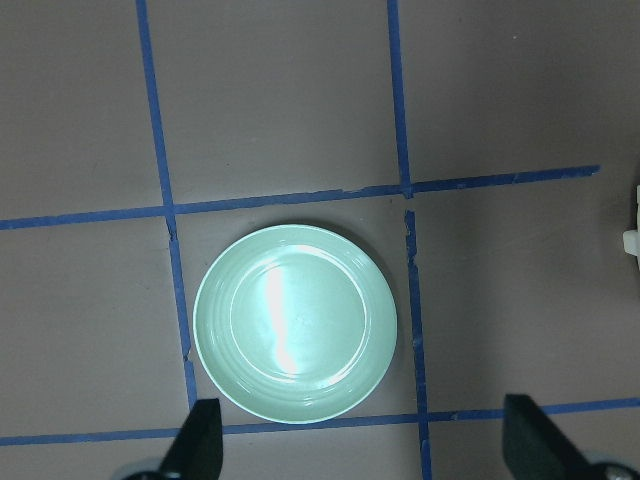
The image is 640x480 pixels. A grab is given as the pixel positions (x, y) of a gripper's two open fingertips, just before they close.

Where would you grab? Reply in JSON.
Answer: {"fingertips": [[235, 232], [256, 272]]}

